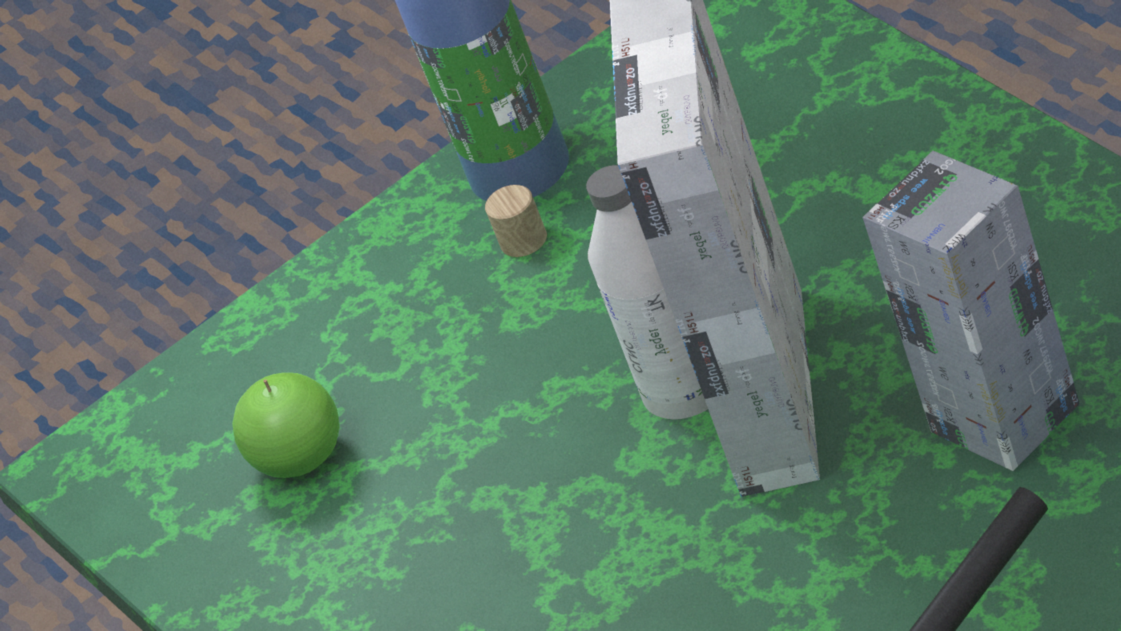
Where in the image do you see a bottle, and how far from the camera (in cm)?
(639, 303), 264.4 cm

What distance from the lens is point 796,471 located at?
263.1cm

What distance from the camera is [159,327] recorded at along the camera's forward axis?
14.257 ft

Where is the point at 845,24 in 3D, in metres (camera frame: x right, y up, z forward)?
(0.209, 0.213, 2.966)

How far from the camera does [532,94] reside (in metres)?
2.885

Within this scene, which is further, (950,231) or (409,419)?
(409,419)

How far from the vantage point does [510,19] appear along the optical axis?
284.7cm

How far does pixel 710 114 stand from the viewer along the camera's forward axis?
2.512 m

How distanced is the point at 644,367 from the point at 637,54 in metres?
0.258

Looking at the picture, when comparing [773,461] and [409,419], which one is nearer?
[773,461]

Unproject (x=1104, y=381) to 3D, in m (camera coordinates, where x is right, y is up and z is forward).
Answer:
(0.352, -0.043, 2.628)

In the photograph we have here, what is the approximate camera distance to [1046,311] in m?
2.558

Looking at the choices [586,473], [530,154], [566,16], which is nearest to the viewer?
[586,473]

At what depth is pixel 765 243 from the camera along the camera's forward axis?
8.655ft

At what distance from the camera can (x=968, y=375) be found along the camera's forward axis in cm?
255.0

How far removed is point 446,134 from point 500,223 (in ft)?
5.216

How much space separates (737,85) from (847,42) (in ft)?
0.280

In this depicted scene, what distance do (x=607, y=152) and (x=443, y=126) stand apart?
1527 millimetres
